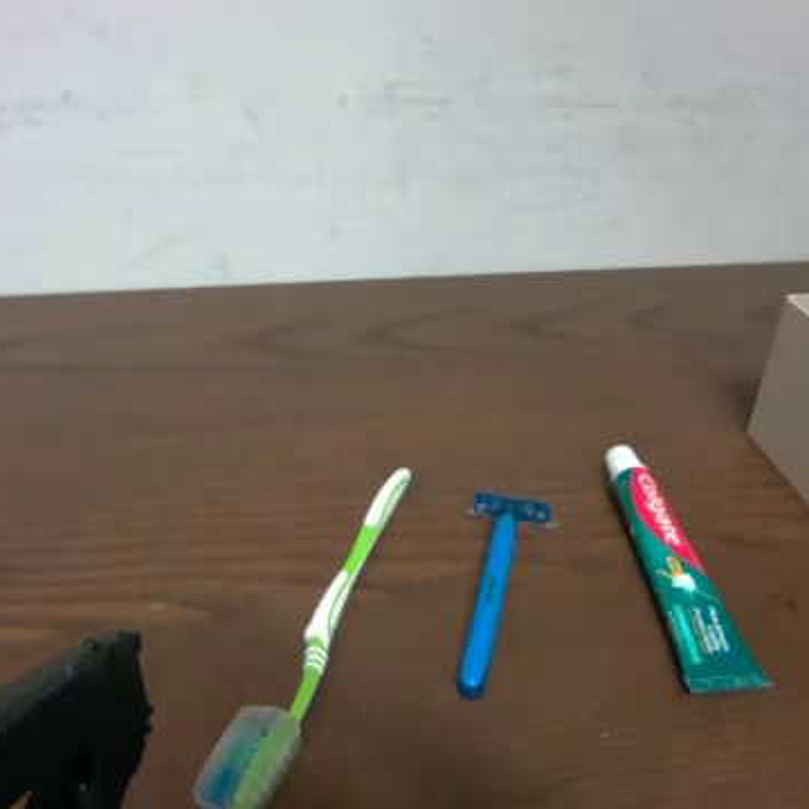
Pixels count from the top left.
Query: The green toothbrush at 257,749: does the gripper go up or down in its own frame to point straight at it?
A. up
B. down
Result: B. down
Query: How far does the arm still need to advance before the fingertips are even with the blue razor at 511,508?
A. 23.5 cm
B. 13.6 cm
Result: A. 23.5 cm
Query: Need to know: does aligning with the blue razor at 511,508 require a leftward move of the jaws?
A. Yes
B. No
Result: B. No
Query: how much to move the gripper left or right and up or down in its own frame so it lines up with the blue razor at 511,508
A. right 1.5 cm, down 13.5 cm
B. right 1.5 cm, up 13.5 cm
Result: A. right 1.5 cm, down 13.5 cm
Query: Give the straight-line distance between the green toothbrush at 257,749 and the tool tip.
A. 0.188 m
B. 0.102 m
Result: A. 0.188 m
